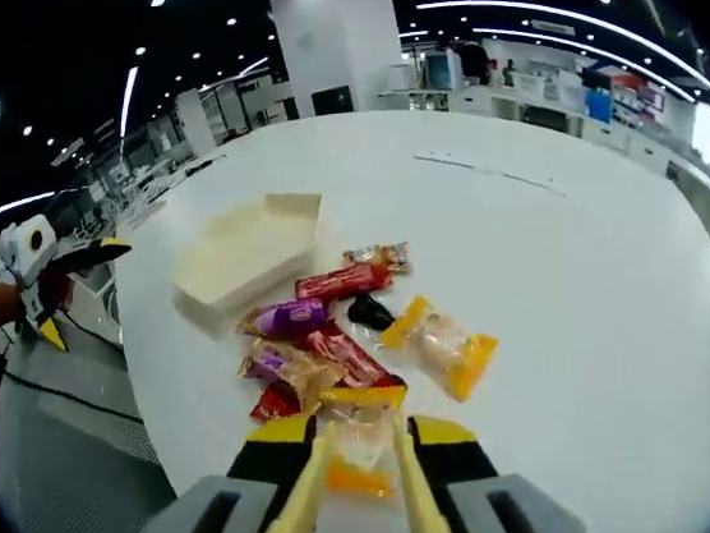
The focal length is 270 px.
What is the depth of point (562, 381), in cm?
14.5
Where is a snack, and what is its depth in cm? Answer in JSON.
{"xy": [359, 279], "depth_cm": 23.1}
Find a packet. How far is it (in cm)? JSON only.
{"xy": [452, 355], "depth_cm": 16.6}
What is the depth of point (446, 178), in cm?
38.0
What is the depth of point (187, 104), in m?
3.72
